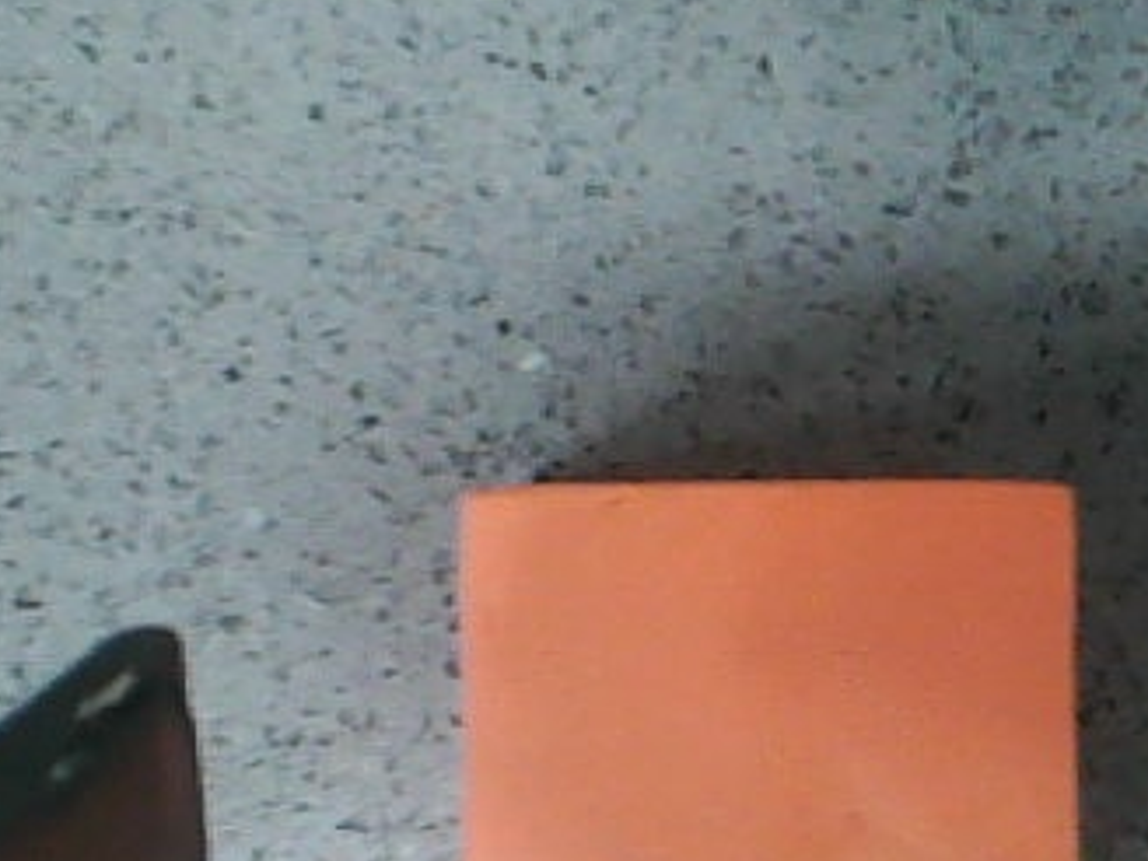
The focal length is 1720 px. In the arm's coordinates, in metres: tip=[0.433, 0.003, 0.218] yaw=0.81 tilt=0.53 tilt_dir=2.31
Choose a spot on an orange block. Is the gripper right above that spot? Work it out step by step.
Orange block: pixel (775, 708)
Spot straight below the gripper: (766, 695)
Offset right in the picture ≈ 0.001 m
Offset up in the picture ≈ -0.001 m
Picture right, in the arm's axes = (cos(yaw), sin(yaw)) = (cos(0.81), sin(0.81)) = (0.689, 0.724)
Picture up, in the arm's axes = (-sin(yaw), cos(yaw)) = (-0.724, 0.689)
Move = offset right × picture right + offset up × picture up = 0.001 × (0.689, 0.724) + (-0.001) × (-0.724, 0.689) = (0.001, 0.000) m
New position = tip + move = (0.433, 0.003) + (0.001, 0.000) = (0.434, 0.003) m
Distance to move = √(0.001² + 0.000²) = 0.001 m
Lined up (within 0.02 m)? 0.001 < 0.02, so yes
